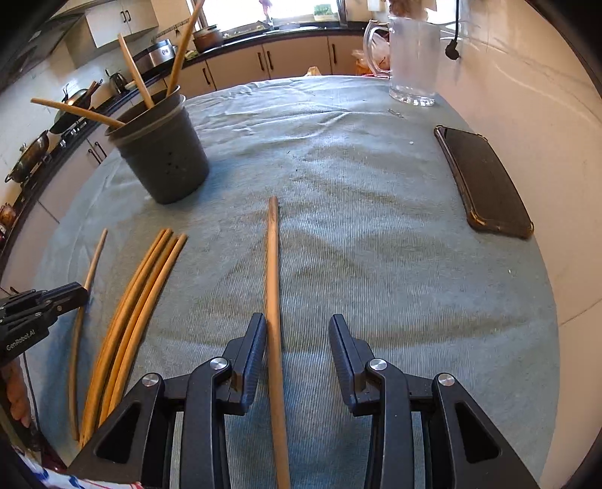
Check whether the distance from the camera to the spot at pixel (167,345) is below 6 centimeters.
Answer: No.
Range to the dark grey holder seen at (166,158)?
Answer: 16.7 centimeters.
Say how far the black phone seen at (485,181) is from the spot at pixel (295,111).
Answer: 25.2 centimeters.
